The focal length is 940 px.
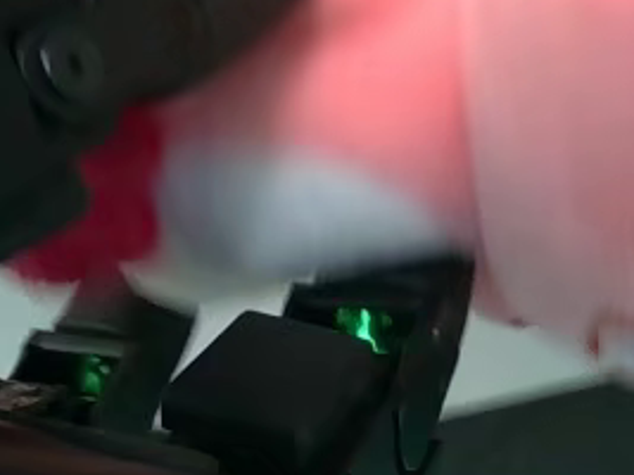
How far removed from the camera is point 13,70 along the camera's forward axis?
0.279ft

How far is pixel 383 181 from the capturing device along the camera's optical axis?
0.385ft

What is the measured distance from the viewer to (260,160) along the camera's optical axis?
11.7 centimetres

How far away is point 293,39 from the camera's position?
114 mm

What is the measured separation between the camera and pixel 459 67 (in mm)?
117

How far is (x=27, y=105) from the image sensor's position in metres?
0.087

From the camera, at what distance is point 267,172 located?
11.7 cm

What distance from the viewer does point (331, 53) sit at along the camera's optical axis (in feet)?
0.375

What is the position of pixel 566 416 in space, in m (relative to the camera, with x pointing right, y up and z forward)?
(0.216, -0.156, 0.813)

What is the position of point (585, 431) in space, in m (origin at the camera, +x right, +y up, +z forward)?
(0.230, -0.166, 0.801)

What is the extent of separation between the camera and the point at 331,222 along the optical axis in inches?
4.70
